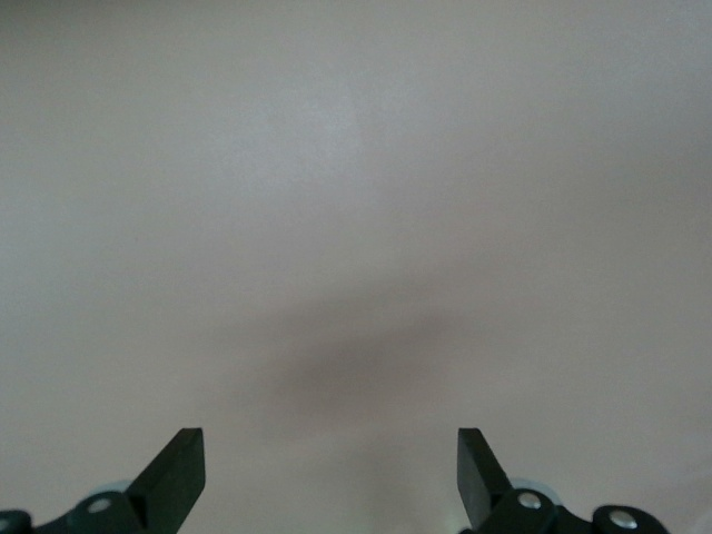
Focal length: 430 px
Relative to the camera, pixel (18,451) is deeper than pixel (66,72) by 8 cm.
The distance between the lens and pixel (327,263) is 57 cm.
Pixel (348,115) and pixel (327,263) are 19 cm apart.
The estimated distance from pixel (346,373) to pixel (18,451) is 47 cm.
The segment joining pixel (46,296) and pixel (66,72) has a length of 28 cm.
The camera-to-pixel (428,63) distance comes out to 53 cm.
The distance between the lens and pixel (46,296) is 57 cm.
